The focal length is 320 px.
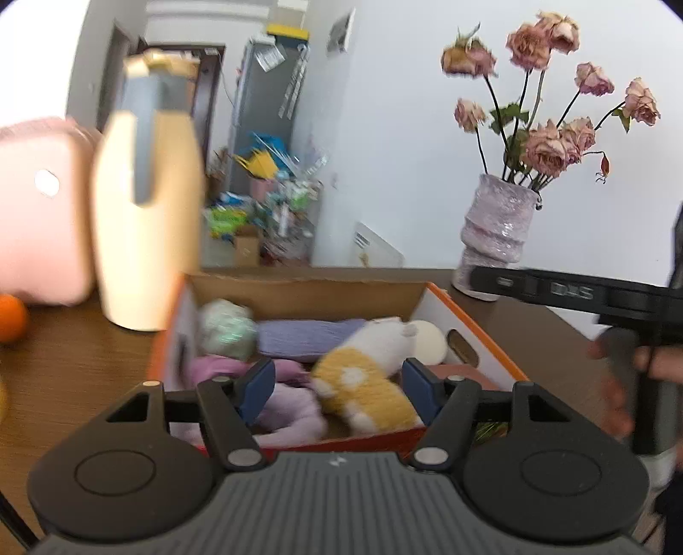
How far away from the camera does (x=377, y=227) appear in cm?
141.3

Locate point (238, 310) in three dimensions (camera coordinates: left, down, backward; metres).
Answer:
(0.107, 0.026, -0.325)

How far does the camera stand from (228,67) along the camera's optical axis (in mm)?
3401

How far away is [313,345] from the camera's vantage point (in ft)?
1.06

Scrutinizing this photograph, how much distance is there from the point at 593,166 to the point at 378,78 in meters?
1.21

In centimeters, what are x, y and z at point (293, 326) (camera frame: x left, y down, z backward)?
(5.0, 4.4, -33.8)

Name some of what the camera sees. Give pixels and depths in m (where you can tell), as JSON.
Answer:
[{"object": "purple fluffy band", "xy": [290, 410]}, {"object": "pale round cushion", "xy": [429, 342], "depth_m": 0.347}, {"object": "cardboard box", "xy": [483, 337], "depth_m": 0.337}, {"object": "pale green ball", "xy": [226, 329], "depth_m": 0.308}, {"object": "folded lavender cloth", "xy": [312, 337], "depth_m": 0.331}, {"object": "yellow-and-white plush toy", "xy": [367, 376], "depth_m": 0.264}]

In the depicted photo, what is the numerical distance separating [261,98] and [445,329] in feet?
9.24

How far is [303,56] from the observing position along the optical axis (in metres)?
2.35

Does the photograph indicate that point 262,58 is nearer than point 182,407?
No

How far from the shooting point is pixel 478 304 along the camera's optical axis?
58.7cm

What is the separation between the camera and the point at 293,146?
2.70 metres

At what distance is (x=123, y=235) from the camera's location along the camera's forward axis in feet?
0.91

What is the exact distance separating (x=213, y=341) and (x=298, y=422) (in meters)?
0.14

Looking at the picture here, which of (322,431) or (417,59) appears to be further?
(417,59)

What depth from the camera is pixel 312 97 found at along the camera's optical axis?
223.7 centimetres

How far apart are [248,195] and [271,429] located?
2822mm

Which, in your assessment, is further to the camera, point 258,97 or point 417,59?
point 258,97
